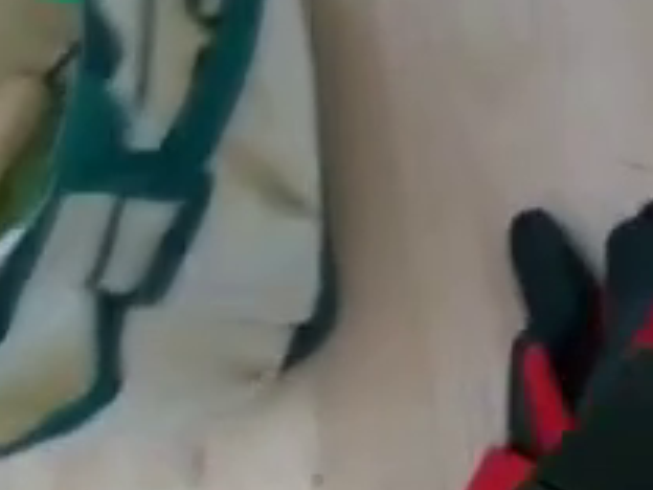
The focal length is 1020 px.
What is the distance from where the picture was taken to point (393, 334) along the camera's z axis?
0.355m

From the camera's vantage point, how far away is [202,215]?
0.271 meters

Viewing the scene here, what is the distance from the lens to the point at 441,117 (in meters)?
0.357

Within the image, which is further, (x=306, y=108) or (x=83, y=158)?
(x=306, y=108)

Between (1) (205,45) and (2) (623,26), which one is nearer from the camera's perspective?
(1) (205,45)

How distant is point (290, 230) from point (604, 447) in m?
0.267

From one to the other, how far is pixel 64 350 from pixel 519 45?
0.174 metres

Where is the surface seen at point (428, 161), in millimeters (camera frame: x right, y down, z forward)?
(36, -29, 357)

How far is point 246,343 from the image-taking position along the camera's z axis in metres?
0.352

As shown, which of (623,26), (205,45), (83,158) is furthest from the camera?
(623,26)

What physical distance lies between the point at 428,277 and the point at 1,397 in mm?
136

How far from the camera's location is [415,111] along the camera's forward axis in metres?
0.363

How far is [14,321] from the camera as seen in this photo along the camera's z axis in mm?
263

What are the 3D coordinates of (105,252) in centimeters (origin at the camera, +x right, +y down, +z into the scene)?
(-5.0, 0.2, 26.1)

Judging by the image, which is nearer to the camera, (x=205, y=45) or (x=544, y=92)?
(x=205, y=45)

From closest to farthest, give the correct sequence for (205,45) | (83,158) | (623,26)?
(83,158)
(205,45)
(623,26)

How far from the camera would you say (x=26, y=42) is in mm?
370

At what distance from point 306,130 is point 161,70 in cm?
9.4

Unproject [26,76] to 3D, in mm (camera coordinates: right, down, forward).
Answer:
(-96, -57, 369)

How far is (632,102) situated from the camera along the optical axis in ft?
1.051

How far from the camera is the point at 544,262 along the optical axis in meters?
0.313

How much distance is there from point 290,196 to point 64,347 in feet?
0.307

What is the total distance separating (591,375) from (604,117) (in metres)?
0.096
